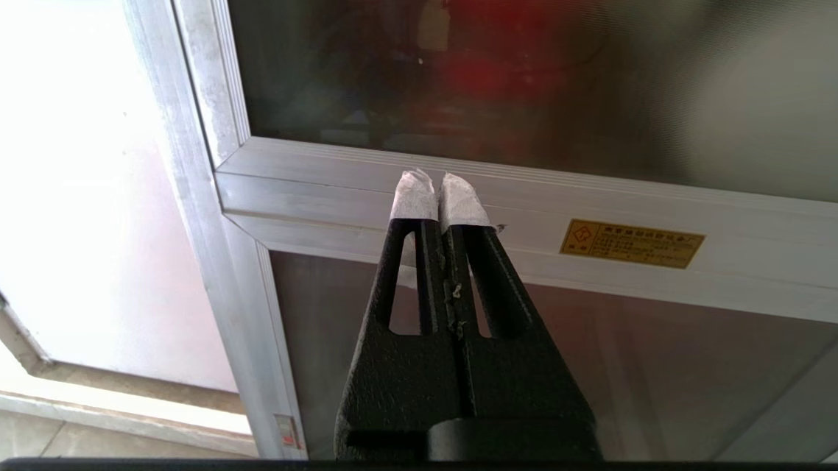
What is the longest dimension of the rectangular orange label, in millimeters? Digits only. 94
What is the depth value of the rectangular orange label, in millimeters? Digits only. 349
